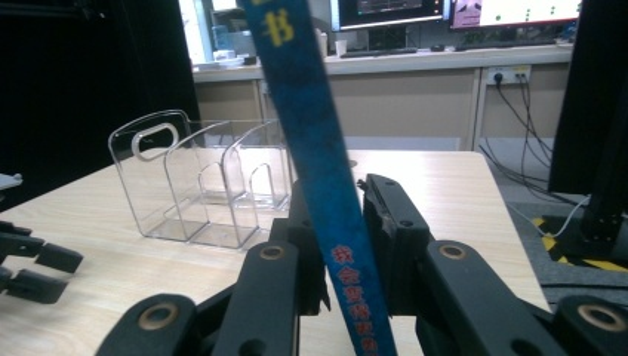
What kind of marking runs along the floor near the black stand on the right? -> It has yellow and black warning-style striping.
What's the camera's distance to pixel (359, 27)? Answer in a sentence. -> I'd estimate 191.5 cm.
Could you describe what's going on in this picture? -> A black gripper is holding a slim blue item upright over a light wooden table, with a clear divided organizer standing nearby. Part of another black gripper shows at the left edge. Behind the table there is a long desk with lit monitors, and some cables hang down near a wall socket.
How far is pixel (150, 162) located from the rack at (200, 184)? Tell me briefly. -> Approximately 7.0 cm.
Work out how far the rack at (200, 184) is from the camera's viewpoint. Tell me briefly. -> Estimated at 43.4 cm.
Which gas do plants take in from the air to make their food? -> Carbon dioxide
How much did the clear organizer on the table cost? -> The photo doesn't show its price, so I can't tell.
